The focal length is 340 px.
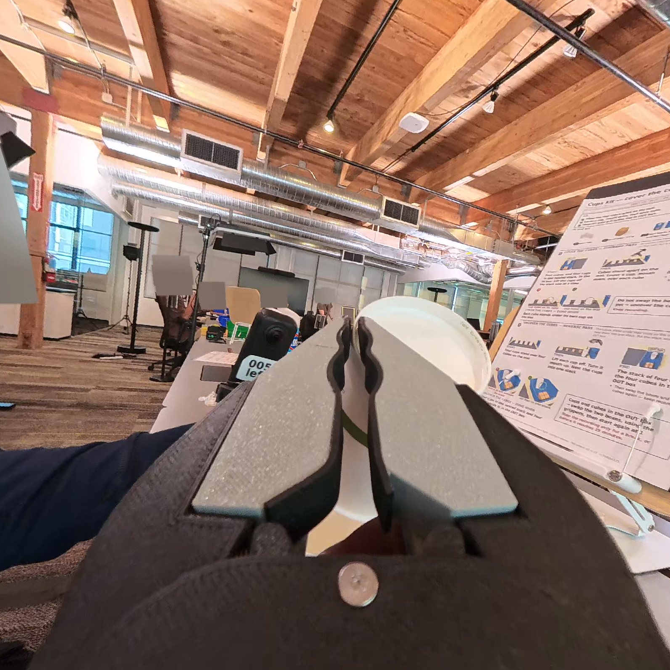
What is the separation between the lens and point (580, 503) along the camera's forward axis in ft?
0.20

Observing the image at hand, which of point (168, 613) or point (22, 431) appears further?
point (22, 431)

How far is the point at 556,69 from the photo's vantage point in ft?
9.86

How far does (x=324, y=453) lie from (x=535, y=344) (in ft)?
1.80

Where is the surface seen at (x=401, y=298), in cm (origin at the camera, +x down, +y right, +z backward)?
(-1.6, 3.3, -16.0)

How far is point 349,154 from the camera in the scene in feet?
16.87

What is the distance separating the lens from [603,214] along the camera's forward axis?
1.801 feet

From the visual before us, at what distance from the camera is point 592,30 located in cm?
259.9

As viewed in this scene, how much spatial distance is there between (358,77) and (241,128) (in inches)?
77.84

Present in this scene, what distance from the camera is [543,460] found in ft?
0.23

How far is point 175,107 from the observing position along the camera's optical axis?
4569mm

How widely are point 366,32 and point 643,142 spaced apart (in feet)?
10.47

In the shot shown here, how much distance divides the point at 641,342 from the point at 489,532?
0.48 metres

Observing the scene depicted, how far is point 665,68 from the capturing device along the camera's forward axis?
240.8 cm

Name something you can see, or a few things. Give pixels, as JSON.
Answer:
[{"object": "stand", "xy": [644, 518]}]

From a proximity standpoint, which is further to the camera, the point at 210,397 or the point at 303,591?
the point at 210,397

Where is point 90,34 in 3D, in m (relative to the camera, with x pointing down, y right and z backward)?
(-2.917, -2.360, -3.671)

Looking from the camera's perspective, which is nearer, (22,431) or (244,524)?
(244,524)
